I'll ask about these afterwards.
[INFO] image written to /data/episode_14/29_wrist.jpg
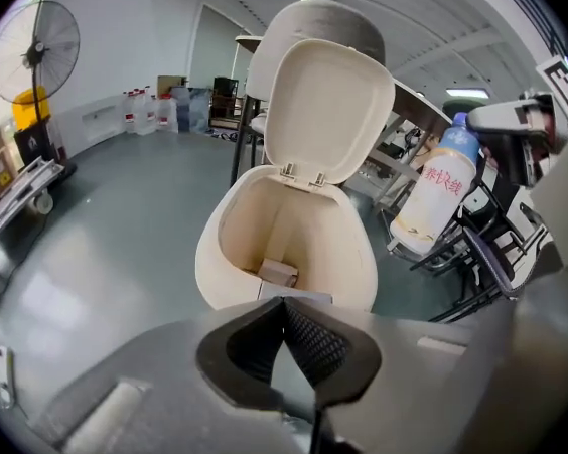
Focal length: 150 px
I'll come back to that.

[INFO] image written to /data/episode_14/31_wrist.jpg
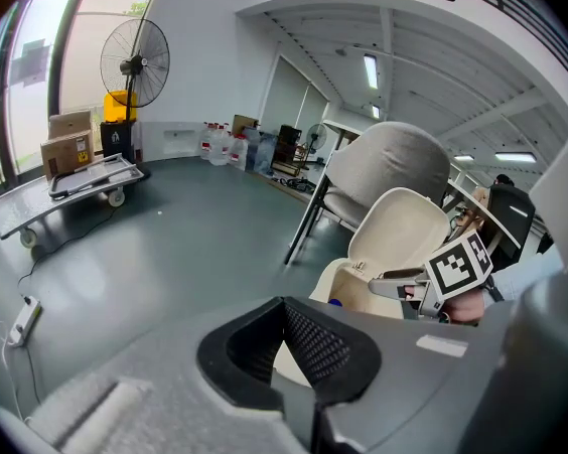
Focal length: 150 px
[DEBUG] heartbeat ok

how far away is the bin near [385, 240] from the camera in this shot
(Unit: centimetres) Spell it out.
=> thirty-three centimetres
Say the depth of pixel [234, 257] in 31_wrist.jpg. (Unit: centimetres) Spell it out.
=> eighty centimetres
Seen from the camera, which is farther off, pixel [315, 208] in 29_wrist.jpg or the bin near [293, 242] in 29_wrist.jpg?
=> the bin near [293, 242] in 29_wrist.jpg
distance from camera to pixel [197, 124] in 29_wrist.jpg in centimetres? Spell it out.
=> two hundred nine centimetres
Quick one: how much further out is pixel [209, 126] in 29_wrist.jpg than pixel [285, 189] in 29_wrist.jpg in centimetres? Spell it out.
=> two hundred forty-four centimetres
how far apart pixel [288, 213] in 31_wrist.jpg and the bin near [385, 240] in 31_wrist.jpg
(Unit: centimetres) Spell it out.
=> one hundred seven centimetres
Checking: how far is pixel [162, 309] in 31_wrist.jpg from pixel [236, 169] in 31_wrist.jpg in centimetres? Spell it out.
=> one hundred eighty-eight centimetres
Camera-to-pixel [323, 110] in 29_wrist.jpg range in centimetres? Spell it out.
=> twenty-two centimetres
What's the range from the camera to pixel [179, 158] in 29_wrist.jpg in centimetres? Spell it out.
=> one hundred two centimetres
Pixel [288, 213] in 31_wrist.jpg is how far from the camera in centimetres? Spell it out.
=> one hundred thirty-seven centimetres
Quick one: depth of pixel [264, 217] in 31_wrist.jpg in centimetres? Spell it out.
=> one hundred twenty-one centimetres
